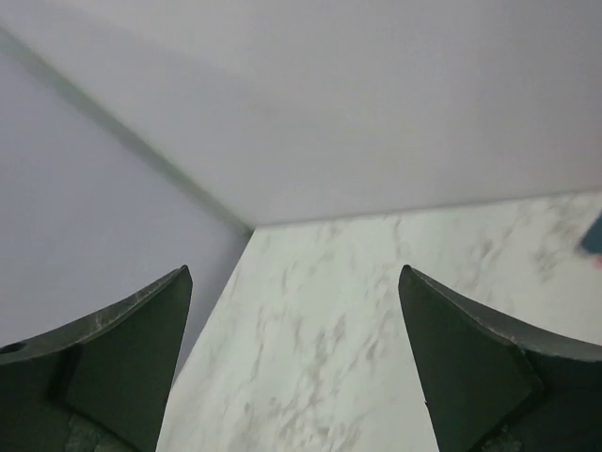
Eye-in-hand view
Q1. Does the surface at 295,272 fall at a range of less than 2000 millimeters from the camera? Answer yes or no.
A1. Yes

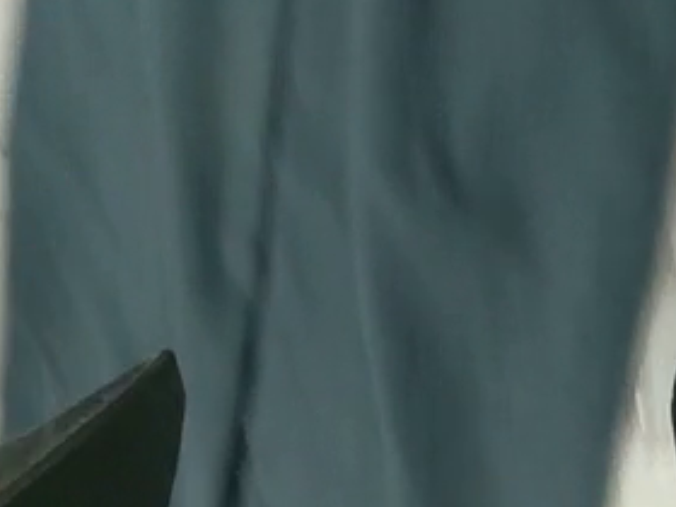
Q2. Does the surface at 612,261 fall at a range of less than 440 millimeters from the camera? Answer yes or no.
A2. Yes

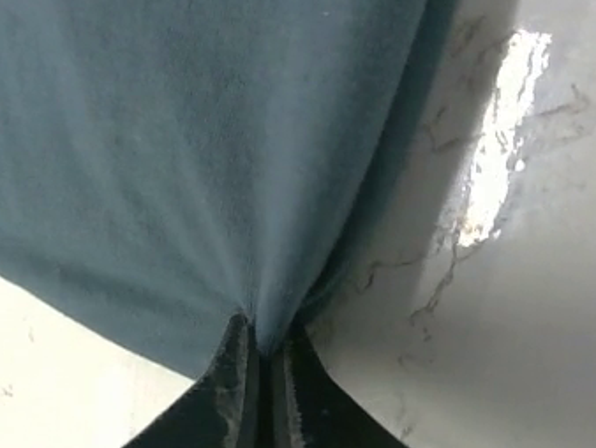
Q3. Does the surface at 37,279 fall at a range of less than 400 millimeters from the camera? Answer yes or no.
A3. Yes

